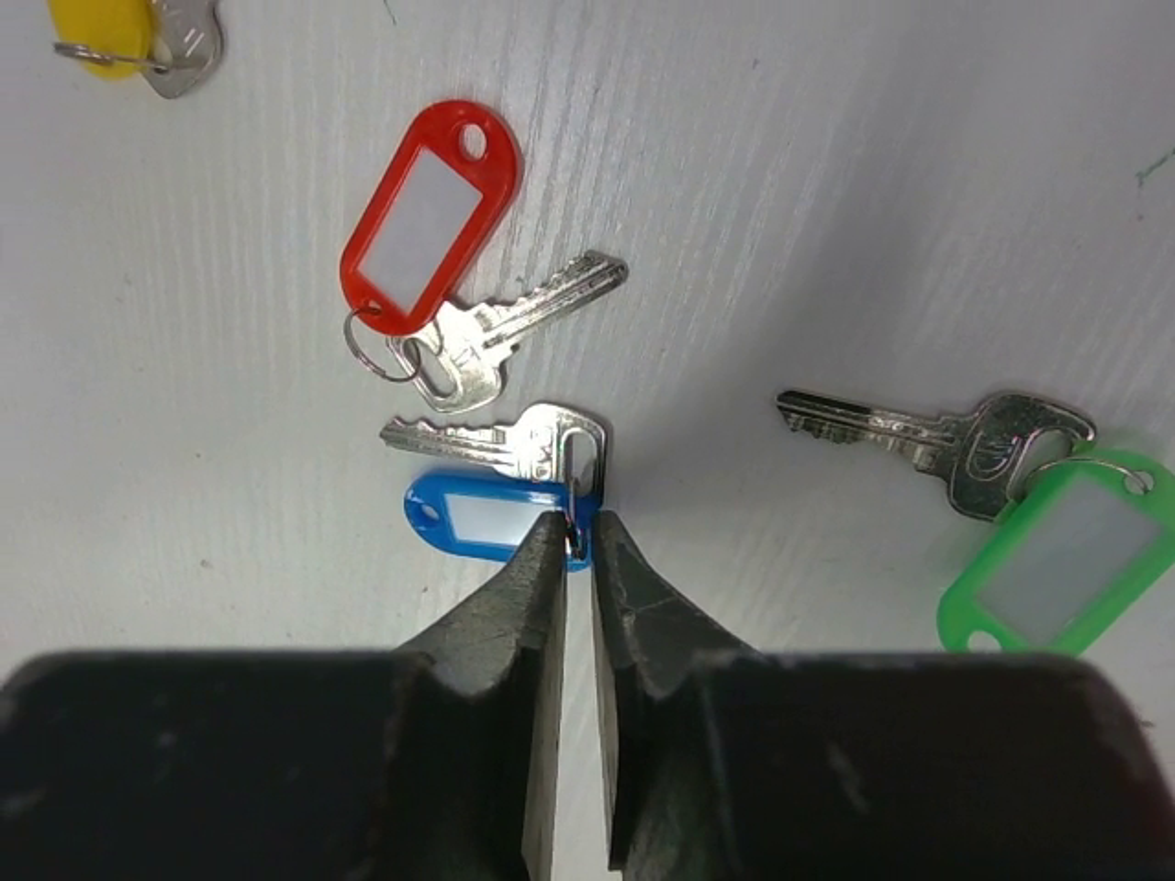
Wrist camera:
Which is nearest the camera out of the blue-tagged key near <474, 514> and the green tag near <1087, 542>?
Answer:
the green tag
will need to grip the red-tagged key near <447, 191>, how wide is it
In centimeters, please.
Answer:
2.2 cm
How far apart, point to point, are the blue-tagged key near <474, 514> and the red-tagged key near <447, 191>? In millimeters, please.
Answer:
70 mm
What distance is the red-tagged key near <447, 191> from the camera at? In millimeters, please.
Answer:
131 mm
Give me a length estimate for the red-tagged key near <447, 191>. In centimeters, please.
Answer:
4.9 cm
